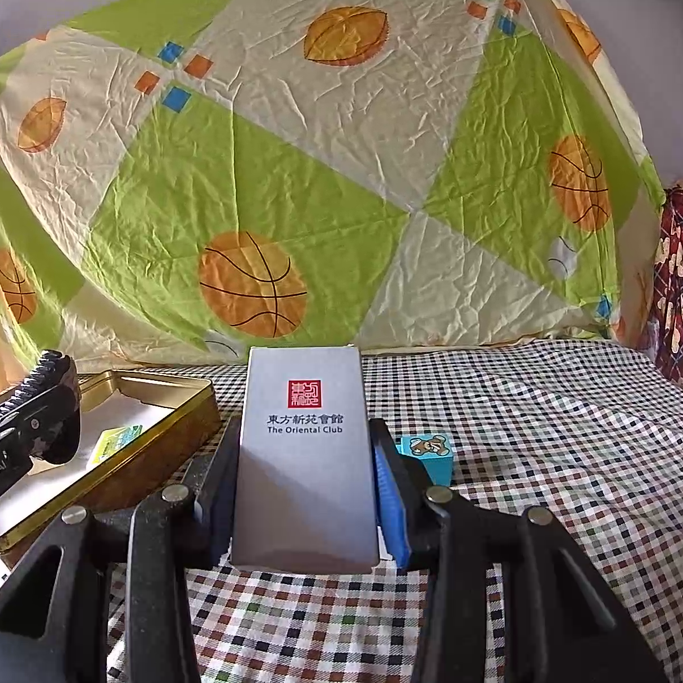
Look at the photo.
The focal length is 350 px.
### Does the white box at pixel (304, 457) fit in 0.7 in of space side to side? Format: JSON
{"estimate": false}

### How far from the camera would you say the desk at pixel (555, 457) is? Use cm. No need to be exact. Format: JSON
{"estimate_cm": 23}

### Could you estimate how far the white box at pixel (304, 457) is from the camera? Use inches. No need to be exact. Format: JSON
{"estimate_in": 4}

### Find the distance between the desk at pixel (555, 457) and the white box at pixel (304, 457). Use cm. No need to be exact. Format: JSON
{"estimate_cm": 26}

